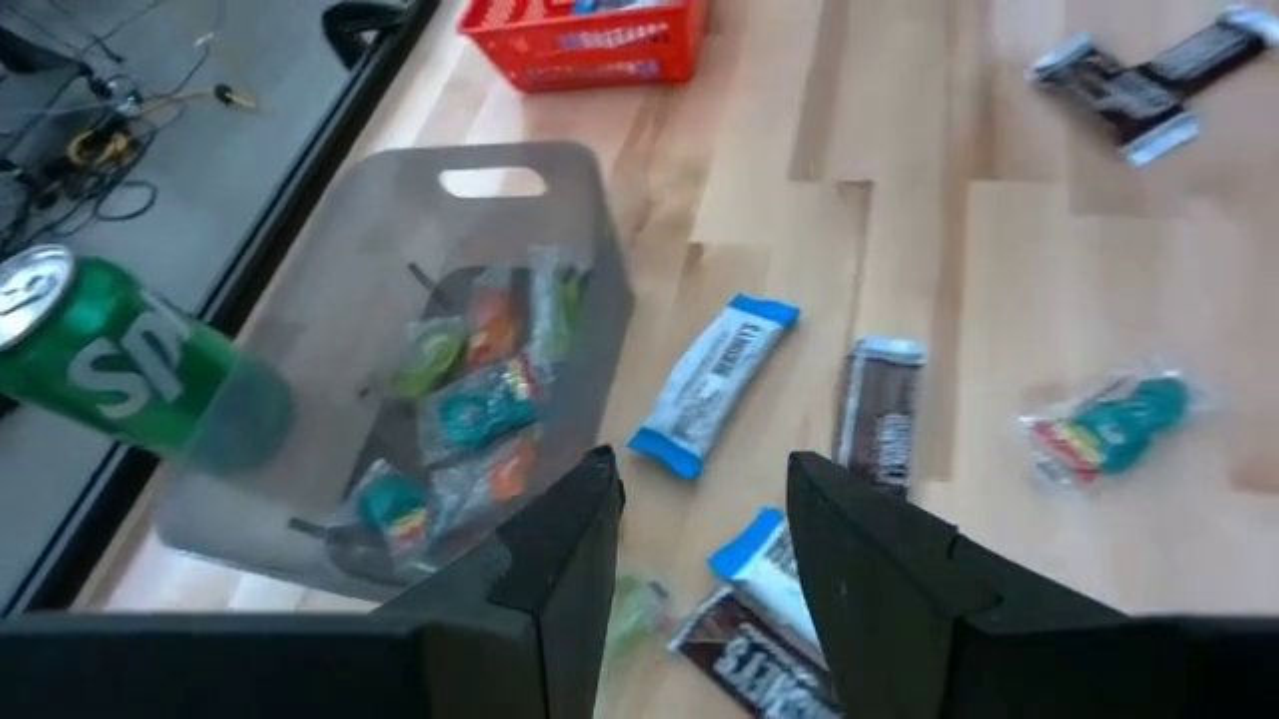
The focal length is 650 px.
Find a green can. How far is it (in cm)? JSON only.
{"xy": [112, 360], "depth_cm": 26.3}
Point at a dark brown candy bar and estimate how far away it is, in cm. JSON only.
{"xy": [762, 670], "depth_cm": 22.4}
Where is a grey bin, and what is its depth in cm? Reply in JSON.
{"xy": [396, 246], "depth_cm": 34.7}
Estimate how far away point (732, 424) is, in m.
0.28
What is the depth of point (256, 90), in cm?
234.1
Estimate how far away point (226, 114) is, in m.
2.32
